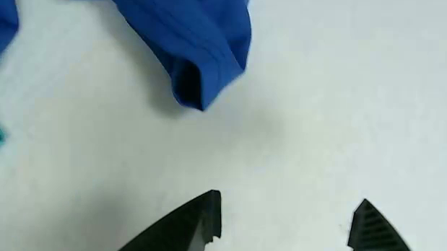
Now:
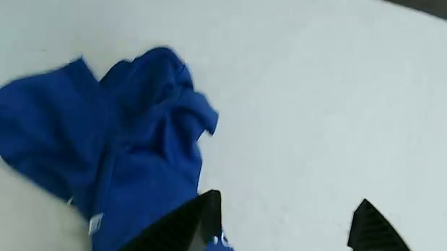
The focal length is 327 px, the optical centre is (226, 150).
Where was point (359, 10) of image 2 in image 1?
out of view
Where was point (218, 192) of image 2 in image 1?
on the gripper
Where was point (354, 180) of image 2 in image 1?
out of view
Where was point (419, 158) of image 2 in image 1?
out of view
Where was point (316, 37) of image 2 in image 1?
out of view
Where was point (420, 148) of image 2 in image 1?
out of view
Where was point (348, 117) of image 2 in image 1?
out of view
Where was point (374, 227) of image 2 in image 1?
on the gripper
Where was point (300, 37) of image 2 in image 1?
out of view
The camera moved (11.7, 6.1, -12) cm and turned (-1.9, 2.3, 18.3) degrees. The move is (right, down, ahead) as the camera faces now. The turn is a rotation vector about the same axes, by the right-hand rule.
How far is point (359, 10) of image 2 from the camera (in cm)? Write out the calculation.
Match in image 1: out of view, so can't triangulate
Depth by eye ≈ 33.6 cm
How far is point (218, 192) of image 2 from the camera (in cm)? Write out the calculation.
Match in image 1: it moves with the camera, so can't triangulate
Depth by eye ≈ 13.3 cm
